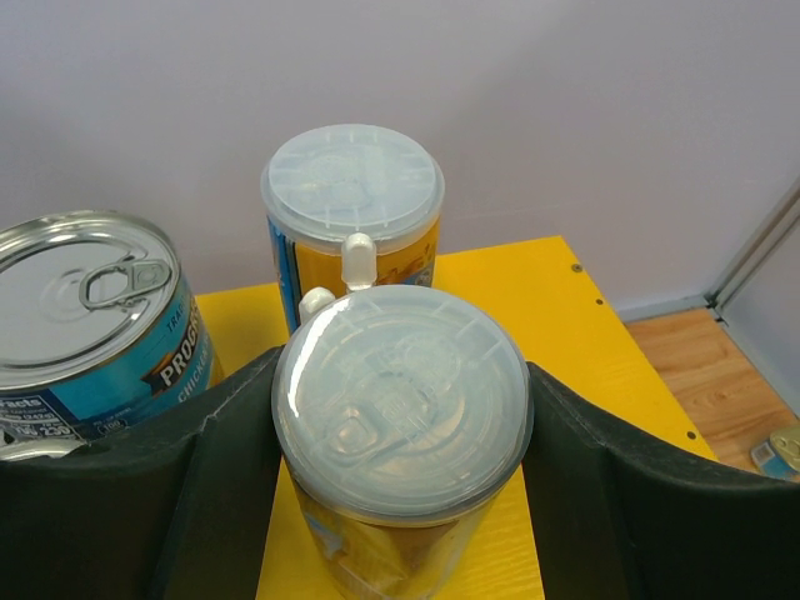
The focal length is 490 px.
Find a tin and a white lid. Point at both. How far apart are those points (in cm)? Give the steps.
Tin: at (106, 344), depth ≈ 16.1 cm
White lid: at (404, 418), depth ≈ 11.5 cm
Gap across the image ≈ 10.0 cm
Depth gap = 16.1 − 11.5 = 4.6 cm
Distance = √(gap across the image² + depth gap²) = √(10.0² + 4.6²) = 11.0 cm
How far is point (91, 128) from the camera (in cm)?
37.8
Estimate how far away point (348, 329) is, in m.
0.128
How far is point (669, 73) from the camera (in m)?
0.488
